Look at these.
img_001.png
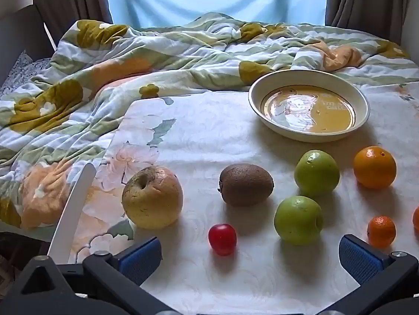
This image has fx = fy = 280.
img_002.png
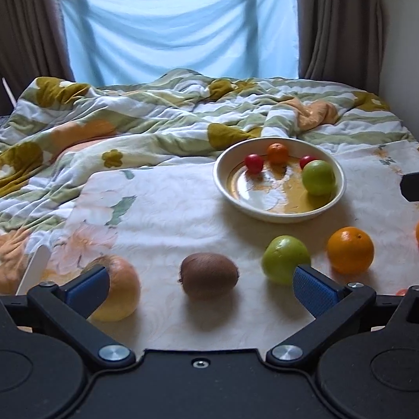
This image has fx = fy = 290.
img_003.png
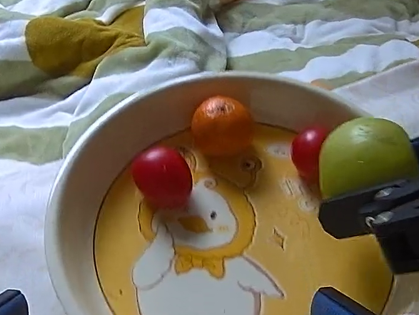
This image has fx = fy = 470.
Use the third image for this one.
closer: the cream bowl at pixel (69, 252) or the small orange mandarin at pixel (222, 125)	cream bowl
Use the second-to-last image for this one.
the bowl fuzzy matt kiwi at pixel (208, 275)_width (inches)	2.4
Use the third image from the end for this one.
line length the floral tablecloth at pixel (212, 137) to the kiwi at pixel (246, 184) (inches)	5.3
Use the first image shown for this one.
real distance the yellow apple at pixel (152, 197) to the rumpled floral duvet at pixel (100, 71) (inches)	32.5
